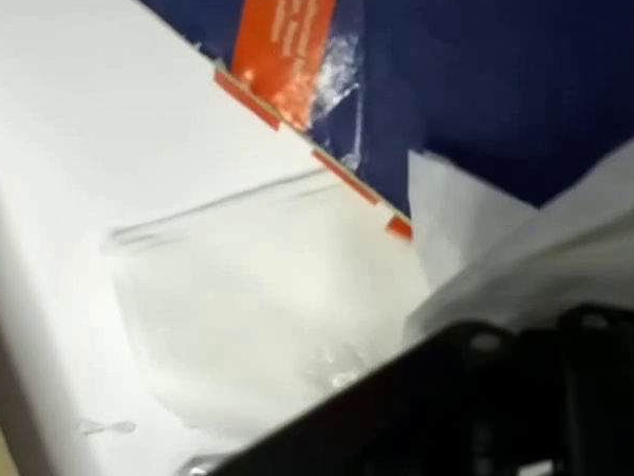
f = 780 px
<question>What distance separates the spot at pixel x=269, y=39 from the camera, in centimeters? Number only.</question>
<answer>21.7</answer>
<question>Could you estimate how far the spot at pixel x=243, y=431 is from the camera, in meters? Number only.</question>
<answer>0.306</answer>
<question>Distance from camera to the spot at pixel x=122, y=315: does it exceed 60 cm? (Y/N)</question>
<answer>N</answer>
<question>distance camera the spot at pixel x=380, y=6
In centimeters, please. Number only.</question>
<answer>21.0</answer>
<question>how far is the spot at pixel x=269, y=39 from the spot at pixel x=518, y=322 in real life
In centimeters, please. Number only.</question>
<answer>11.4</answer>
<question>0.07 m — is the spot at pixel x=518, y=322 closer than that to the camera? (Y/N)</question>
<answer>N</answer>
